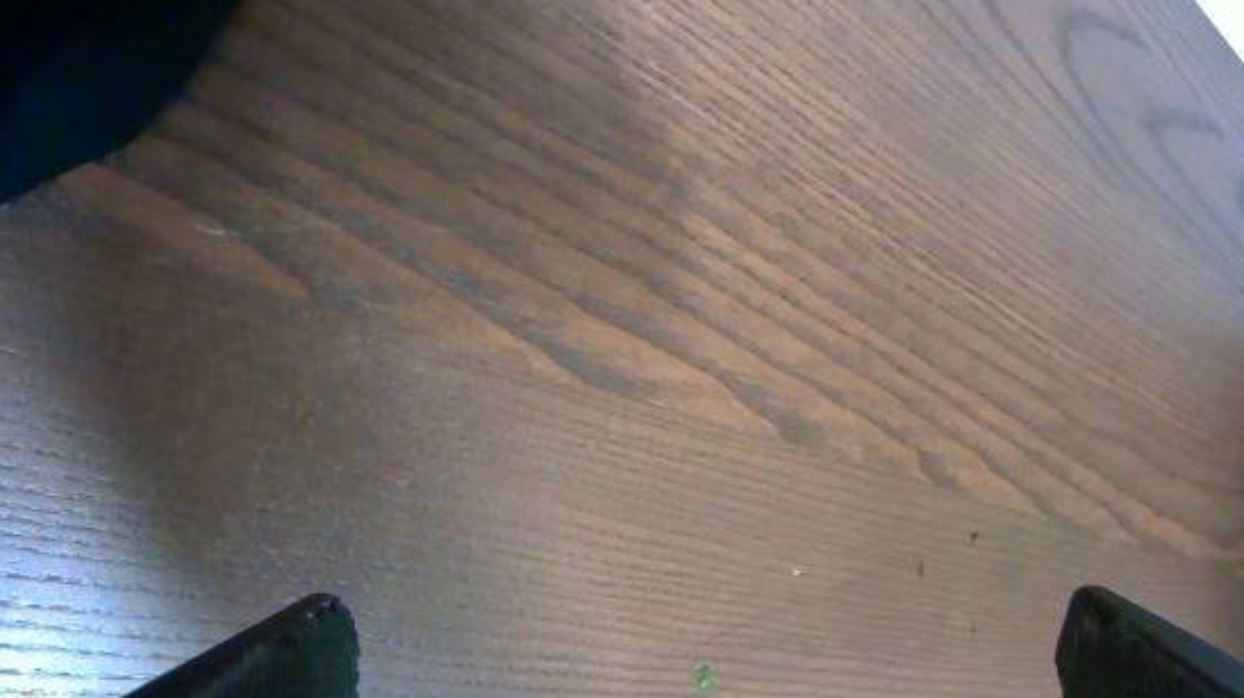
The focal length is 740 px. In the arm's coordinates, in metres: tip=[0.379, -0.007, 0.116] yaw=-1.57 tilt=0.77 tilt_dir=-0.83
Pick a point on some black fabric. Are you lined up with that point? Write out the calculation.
Black fabric: at (87, 28)
Spot straight below the gripper: (413, 502)
Offset right in the image ≈ -0.071 m
Offset up in the image ≈ 0.100 m
Image right, in the arm's axes = (cos(yaw), sin(yaw)) = (cos(-1.57), sin(-1.57)) = (0.001, -1.000)
Image up, in the arm's axes = (-sin(yaw), cos(yaw)) = (1.000, 0.001)
Move = offset right × image right + offset up × image up = -0.071 × (0.001, -1.000) + 0.100 × (1.000, 0.001) = (0.100, 0.071) m
Goal = tip + move = (0.379, -0.007) + (0.100, 0.071) = (0.479, 0.064) m
Length of the move = √(0.100² + 0.071²) = 0.123 m
Lined up (within 0.02 m)? 0.123 ≥ 0.02, so no
